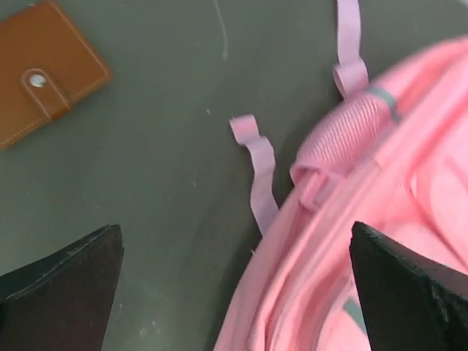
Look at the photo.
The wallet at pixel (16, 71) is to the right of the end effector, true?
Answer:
No.
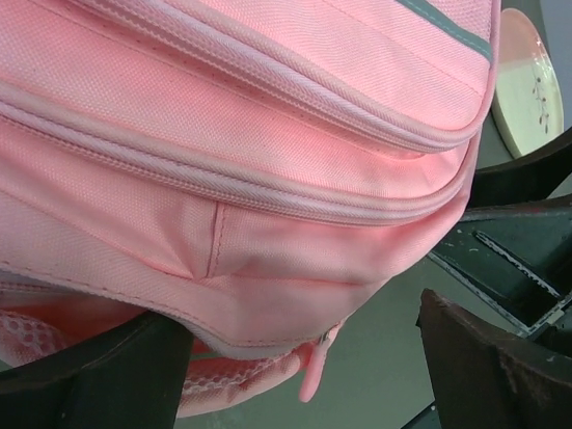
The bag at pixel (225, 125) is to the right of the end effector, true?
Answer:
No.
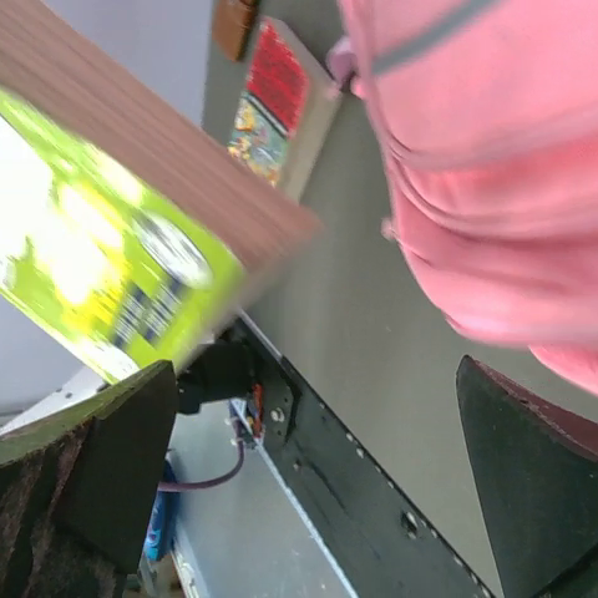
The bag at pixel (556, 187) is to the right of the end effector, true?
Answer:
Yes.
